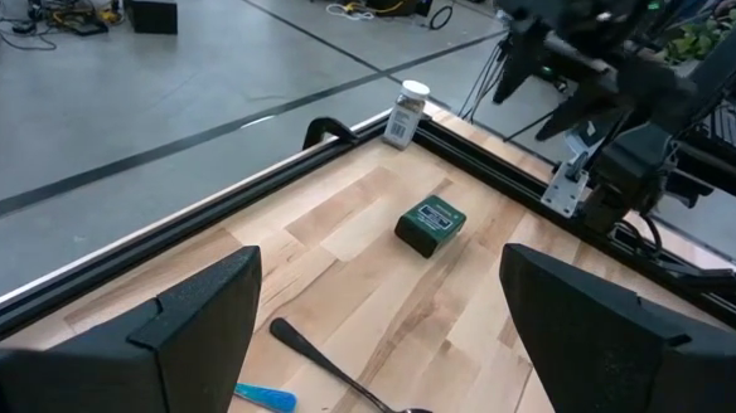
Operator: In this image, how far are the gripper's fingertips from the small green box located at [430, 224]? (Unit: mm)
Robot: 415 millimetres
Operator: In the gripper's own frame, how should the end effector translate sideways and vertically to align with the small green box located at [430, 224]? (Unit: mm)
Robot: right 95 millimetres / down 160 millimetres
